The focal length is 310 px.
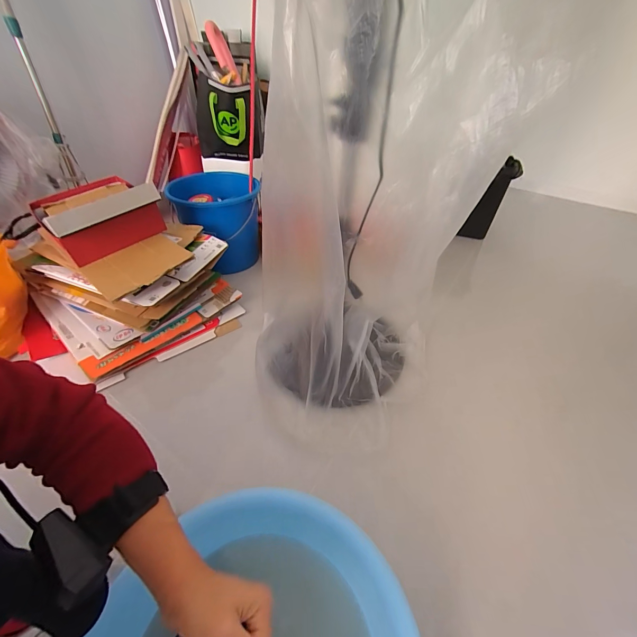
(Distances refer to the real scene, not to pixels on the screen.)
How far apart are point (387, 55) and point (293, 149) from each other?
0.734m

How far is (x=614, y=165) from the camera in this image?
1.511 m

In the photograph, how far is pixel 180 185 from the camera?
1063 millimetres

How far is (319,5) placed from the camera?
354mm

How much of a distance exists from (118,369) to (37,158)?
29.79 inches

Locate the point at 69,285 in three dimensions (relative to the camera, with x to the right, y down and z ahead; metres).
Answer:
(-0.631, -0.082, 0.777)

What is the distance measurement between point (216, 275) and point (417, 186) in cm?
66.7

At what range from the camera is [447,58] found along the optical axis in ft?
1.168

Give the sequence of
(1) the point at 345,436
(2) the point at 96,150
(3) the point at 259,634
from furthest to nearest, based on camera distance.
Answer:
(2) the point at 96,150 > (1) the point at 345,436 > (3) the point at 259,634

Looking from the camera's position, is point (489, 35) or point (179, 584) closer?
point (179, 584)

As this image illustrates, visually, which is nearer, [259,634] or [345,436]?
[259,634]

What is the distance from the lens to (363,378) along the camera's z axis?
0.674 m

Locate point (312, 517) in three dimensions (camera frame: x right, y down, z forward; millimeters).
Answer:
(-9, 286, 441)

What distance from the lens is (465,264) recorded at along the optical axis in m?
1.188

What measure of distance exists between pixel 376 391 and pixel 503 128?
50.6cm

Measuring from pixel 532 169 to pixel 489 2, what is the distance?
177.5 centimetres

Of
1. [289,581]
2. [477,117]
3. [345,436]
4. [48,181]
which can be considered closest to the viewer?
[477,117]

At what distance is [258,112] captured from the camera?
1045mm

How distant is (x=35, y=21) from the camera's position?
985 mm

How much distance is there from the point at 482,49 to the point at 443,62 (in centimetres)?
4.3

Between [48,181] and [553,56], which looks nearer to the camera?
[553,56]

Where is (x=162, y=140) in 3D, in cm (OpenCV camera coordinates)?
(-62.1, -70.9, 122.2)

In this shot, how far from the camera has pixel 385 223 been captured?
48.7 cm
